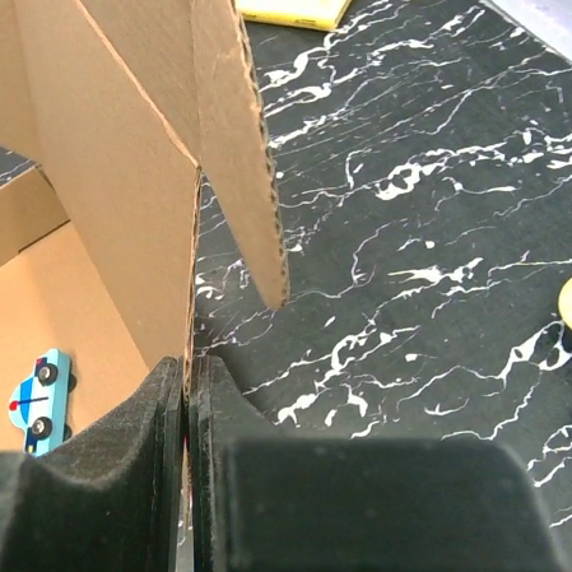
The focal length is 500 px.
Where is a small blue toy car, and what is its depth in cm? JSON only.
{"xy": [38, 404], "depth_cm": 35.2}
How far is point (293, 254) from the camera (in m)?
0.390
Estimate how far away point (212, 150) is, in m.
0.116
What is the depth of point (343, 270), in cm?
37.4
